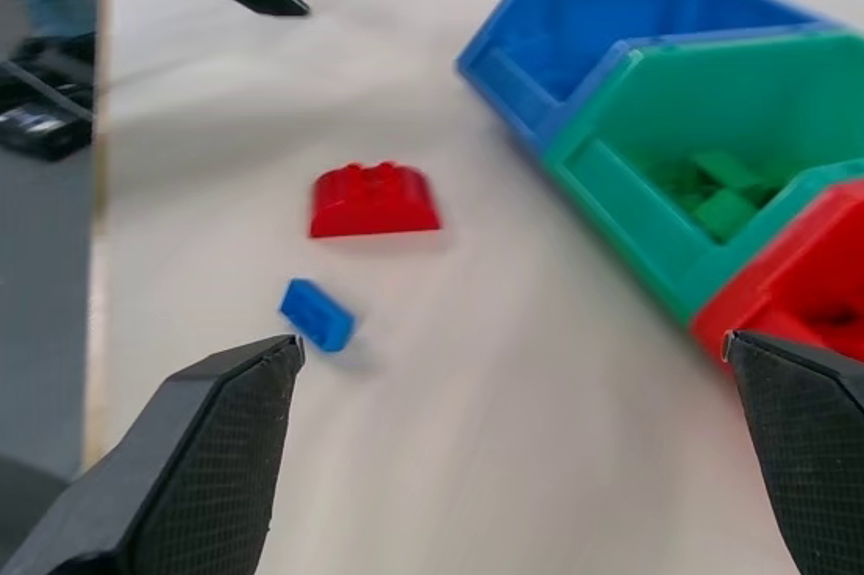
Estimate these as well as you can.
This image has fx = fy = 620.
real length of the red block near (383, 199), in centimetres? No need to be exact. approximately 5 cm
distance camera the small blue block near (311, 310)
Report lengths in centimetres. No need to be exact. approximately 24 cm
